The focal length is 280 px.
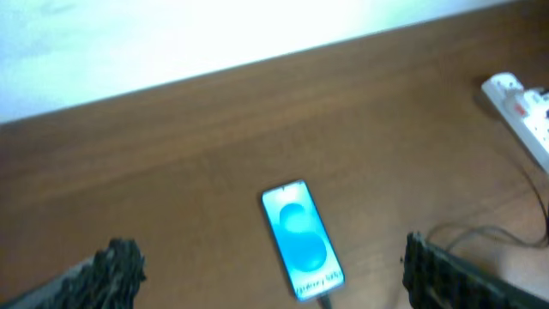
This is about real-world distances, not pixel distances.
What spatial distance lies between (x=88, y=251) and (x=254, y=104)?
1.100 feet

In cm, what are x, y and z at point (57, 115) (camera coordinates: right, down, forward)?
(-35.9, -6.6, 45.4)

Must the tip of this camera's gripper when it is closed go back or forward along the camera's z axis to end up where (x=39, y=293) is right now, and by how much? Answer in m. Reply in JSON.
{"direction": "back", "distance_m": 0.035}

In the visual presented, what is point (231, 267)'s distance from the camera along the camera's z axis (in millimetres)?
389

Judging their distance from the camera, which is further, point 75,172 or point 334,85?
point 334,85

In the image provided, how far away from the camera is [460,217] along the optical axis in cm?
45.2

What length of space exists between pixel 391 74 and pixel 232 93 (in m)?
0.323

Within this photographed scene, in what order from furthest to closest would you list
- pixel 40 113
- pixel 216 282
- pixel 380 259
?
pixel 40 113, pixel 380 259, pixel 216 282

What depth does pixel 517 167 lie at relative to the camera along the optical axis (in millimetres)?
503

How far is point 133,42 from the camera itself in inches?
15.87

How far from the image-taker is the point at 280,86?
1.714ft

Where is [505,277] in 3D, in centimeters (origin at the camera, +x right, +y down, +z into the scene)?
(35.2, 18.7, 42.1)

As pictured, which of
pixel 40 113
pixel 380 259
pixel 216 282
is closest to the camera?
pixel 216 282

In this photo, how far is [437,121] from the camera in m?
0.527

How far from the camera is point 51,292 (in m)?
0.060

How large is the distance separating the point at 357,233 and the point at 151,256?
301mm

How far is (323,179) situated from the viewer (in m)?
0.456

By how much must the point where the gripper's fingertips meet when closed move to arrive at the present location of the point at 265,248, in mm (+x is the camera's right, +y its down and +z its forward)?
(-13, 101, 308)

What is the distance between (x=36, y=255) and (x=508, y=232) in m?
0.707

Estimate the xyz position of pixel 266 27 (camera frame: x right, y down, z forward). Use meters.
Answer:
(-0.016, -0.219, 0.474)

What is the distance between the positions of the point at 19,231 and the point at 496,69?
2.986ft

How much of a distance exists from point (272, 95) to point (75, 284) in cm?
46.9

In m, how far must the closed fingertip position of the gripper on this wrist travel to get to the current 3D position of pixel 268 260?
0.324

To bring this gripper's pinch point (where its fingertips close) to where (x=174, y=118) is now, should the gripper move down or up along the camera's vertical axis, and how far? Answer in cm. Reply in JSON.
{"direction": "up", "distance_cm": 9.6}

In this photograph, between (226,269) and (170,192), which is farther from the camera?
(170,192)

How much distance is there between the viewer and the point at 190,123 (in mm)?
473

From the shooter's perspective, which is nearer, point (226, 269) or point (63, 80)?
point (226, 269)
